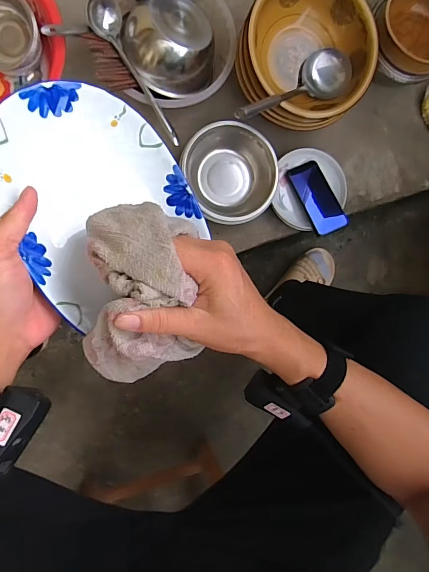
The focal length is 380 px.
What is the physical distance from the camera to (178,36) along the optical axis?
68.9 centimetres

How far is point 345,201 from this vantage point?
836mm

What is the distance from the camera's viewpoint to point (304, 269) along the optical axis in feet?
2.872

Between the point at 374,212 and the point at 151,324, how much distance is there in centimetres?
84.3

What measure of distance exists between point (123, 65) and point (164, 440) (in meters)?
0.786

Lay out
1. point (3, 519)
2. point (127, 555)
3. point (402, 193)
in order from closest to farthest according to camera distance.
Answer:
point (3, 519)
point (127, 555)
point (402, 193)

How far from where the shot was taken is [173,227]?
32.6cm

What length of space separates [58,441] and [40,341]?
0.619 metres

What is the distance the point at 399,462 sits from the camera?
34.2cm

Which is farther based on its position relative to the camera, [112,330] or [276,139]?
[276,139]

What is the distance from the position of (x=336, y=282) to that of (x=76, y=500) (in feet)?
2.344

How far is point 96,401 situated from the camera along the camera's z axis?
32.68 inches

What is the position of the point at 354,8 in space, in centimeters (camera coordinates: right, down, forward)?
(26.2, -51.9, 70.7)

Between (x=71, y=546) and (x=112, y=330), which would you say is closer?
(x=112, y=330)

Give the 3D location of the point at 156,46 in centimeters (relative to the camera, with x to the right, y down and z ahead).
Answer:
(-10.7, -44.0, 69.6)

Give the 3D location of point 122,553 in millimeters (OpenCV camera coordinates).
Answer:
(-112, 327, 461)

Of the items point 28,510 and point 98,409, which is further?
point 98,409

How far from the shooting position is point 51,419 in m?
0.839

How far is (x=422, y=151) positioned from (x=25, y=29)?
2.918 feet

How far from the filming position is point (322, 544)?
44.8cm

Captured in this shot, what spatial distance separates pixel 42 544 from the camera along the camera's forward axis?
43.0 cm

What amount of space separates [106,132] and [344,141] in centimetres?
68.0

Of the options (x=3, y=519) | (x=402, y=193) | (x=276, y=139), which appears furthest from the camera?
(x=402, y=193)
